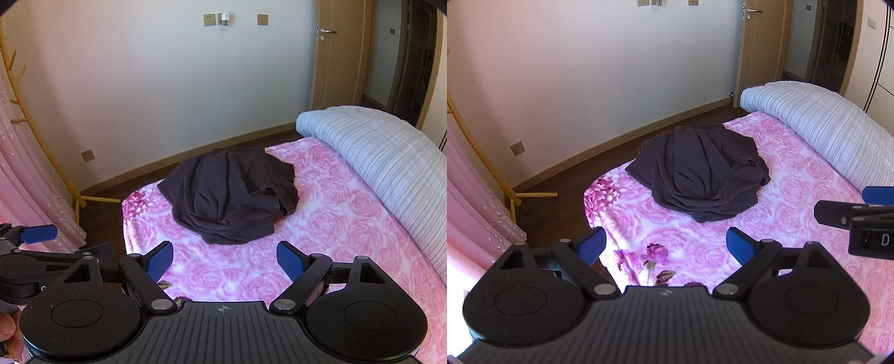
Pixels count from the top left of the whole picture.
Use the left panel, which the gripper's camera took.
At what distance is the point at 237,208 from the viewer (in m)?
0.509

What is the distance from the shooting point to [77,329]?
3.8 cm

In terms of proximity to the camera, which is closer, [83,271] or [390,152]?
[83,271]

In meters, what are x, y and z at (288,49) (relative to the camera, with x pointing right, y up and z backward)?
(0.441, 1.030, -1.176)

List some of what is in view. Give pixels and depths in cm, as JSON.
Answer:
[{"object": "wooden door", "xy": [338, 53], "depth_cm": 121.3}, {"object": "pink flowery blanket", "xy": [321, 224], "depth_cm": 53.1}, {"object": "pale striped quilt", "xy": [386, 157], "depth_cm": 54.9}]

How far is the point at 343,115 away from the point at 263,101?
30.47 inches

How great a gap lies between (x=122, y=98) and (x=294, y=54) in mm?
1204

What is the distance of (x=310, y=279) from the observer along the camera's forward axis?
70 millimetres

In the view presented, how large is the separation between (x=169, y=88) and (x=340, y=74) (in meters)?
1.398

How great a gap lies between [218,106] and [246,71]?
1.020ft

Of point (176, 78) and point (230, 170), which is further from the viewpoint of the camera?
point (176, 78)

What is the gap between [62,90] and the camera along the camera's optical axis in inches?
30.74

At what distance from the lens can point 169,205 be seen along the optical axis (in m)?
0.596

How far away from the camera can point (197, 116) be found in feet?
4.265

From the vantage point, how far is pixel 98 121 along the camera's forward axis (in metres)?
1.027

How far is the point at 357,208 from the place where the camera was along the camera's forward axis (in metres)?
0.546

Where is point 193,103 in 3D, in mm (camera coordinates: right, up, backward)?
(-206, 584, -1225)

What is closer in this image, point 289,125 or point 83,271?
point 83,271
